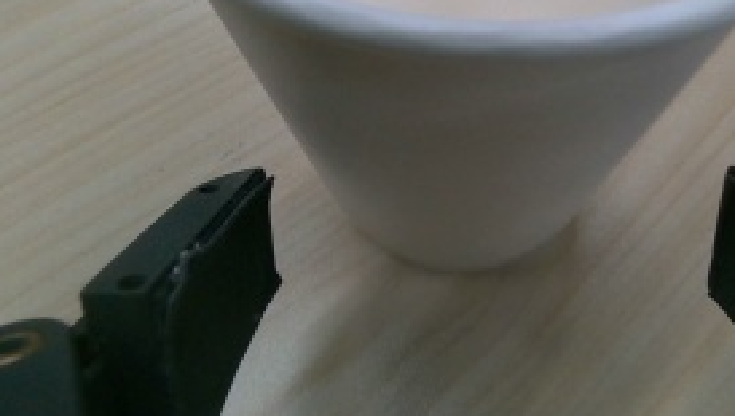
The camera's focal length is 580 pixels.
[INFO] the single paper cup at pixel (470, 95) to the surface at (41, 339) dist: 5.1 cm.
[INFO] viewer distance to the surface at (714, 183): 13.9 cm.
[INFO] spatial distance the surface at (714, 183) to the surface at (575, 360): 6.0 cm.
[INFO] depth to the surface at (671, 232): 13.5 cm.
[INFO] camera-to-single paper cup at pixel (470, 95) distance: 5.5 cm.
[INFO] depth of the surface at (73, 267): 14.4 cm.
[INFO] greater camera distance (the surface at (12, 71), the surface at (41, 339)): The surface at (12, 71).
